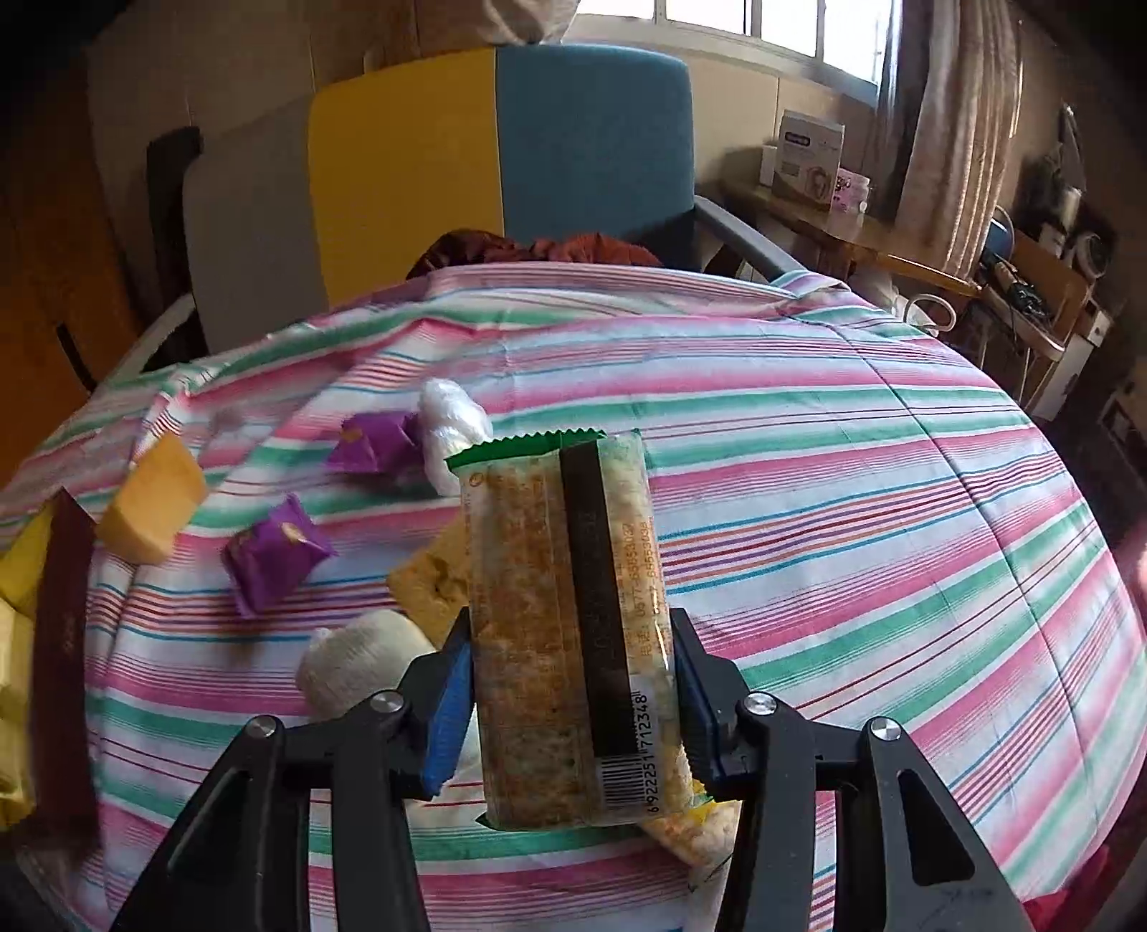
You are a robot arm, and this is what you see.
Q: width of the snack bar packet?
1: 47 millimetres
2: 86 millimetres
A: 1
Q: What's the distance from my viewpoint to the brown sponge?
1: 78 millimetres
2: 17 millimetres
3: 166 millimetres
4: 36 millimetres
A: 3
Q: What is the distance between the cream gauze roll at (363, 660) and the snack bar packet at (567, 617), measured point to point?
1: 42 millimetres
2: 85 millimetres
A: 2
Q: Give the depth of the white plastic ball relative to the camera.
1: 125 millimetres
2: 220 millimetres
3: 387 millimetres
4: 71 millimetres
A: 2
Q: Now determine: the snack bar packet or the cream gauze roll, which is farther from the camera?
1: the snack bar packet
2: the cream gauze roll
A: 2
